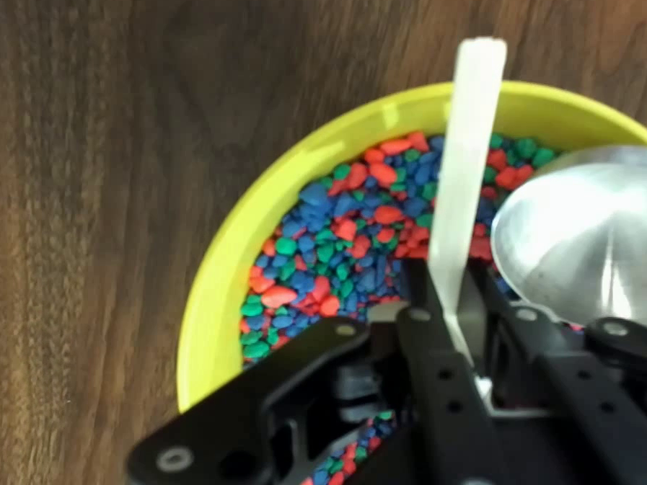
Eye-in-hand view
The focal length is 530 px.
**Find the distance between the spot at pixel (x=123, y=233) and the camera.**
21.7 cm.

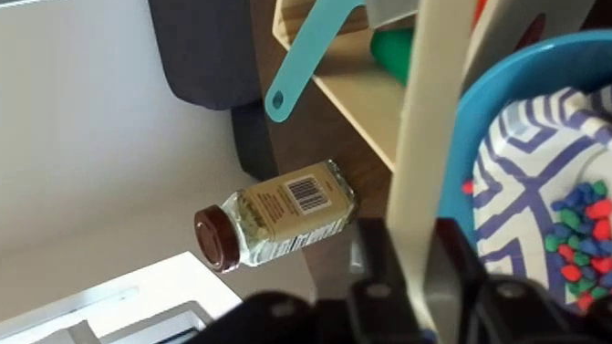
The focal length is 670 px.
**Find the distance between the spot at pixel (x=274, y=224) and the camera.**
42.6 cm.

